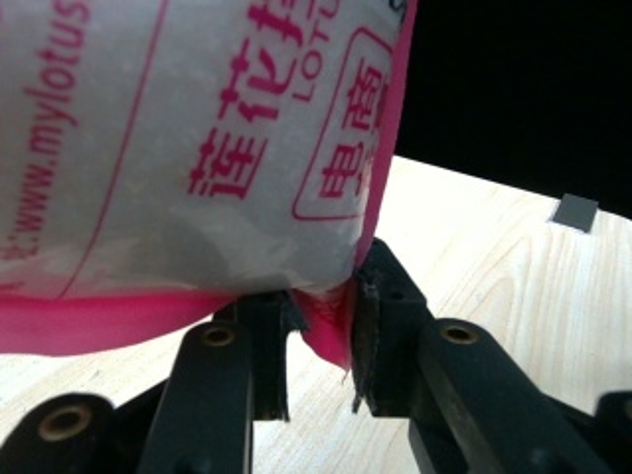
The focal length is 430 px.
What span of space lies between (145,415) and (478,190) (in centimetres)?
26.9

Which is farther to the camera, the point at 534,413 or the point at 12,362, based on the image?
the point at 12,362

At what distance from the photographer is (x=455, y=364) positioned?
66 millimetres

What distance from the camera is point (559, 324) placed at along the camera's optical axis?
200 mm

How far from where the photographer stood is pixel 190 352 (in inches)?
2.62

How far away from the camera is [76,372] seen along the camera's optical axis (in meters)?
0.157

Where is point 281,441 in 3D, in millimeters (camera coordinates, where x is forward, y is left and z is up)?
(143, 12, -69)

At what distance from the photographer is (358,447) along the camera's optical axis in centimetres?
14.4

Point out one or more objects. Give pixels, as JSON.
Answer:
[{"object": "bag", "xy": [103, 139]}]

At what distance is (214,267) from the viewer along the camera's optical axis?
68 millimetres

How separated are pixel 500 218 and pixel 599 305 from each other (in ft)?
0.240

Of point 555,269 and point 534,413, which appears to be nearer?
point 534,413

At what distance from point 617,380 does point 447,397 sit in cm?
15.4

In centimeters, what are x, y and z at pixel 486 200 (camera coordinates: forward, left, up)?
(28.1, -10.7, 2.3)

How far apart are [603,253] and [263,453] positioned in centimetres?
20.6

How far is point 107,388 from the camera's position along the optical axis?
0.152 meters

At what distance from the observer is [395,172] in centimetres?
30.6

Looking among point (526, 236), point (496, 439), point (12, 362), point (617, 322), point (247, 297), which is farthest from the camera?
point (526, 236)
